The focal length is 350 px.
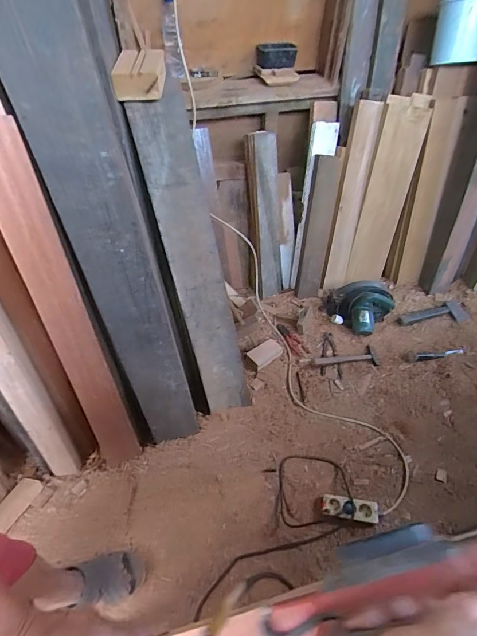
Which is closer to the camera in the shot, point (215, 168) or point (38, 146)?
point (38, 146)

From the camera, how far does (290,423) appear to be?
3.981 feet

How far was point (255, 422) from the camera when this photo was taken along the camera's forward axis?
3.967 ft

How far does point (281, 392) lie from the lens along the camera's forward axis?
1274mm

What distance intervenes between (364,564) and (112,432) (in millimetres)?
861

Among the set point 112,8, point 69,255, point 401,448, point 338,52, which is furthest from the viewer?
point 338,52

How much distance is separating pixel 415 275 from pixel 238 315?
43.19 inches

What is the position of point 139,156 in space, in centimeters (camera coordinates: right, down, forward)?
(-25.1, -41.0, 88.0)

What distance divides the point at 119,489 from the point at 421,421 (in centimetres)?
104.9

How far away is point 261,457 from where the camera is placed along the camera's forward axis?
3.787 feet

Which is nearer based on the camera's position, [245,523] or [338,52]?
[245,523]

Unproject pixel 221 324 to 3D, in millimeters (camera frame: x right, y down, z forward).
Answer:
(-54, 19, 1113)

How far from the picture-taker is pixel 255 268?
1570mm

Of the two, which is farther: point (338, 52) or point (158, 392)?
point (338, 52)

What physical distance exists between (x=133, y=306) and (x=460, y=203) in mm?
1615

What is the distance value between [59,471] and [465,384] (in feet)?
4.832

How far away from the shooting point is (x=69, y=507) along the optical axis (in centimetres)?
103.8

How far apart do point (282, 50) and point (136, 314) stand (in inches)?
44.36

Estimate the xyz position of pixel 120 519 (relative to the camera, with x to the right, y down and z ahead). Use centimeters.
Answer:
(-35.1, 60.2, 103.2)

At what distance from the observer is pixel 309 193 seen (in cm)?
159.0

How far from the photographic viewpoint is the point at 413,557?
33.2cm

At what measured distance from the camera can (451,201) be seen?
1.664 m

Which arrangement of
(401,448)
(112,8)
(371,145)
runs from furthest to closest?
(371,145) > (401,448) > (112,8)
